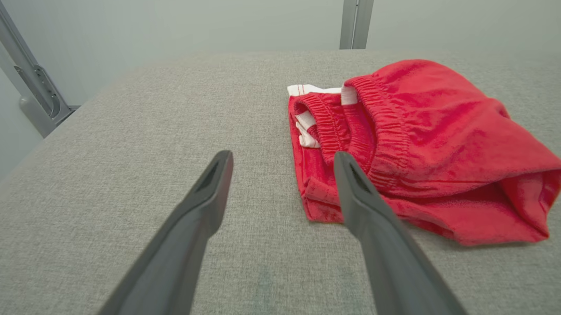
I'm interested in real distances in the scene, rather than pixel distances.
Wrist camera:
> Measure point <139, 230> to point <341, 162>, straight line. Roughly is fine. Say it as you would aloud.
one hundred fifty-four millimetres
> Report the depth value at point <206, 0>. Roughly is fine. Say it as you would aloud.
six hundred twenty-seven millimetres
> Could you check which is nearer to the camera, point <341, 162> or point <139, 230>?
point <341, 162>
